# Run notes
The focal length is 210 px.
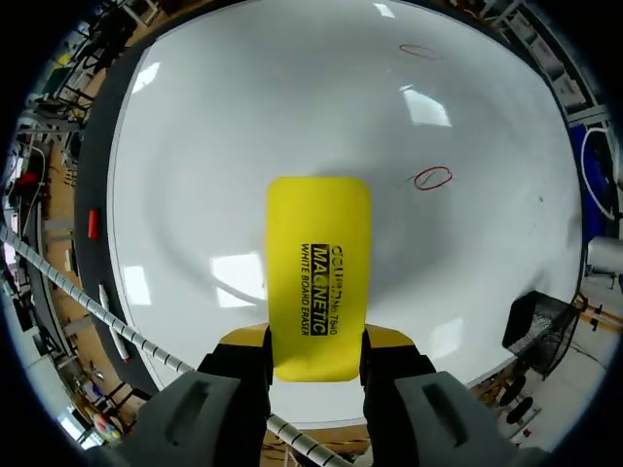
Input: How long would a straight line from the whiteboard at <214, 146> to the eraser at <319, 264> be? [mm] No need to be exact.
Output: 139
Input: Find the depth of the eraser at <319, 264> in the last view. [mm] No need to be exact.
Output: 85
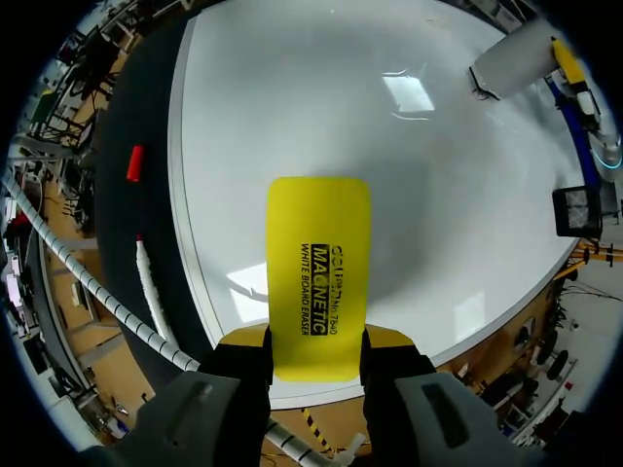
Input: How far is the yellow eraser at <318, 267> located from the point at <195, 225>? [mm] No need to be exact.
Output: 119
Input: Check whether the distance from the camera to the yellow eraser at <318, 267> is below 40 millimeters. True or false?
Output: false
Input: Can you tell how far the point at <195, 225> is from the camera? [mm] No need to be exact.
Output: 146
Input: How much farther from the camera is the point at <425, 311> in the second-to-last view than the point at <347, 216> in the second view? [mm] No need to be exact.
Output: 71
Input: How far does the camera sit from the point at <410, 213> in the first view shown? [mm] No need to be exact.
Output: 151
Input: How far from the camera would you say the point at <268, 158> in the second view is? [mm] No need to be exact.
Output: 145
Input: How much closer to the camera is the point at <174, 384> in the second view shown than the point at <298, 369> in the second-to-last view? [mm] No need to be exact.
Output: 44
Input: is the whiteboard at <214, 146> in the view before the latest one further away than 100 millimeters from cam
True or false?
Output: true
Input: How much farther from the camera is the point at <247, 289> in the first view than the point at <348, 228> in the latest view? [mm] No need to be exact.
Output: 70
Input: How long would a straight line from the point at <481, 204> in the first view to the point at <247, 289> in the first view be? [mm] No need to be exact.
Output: 227
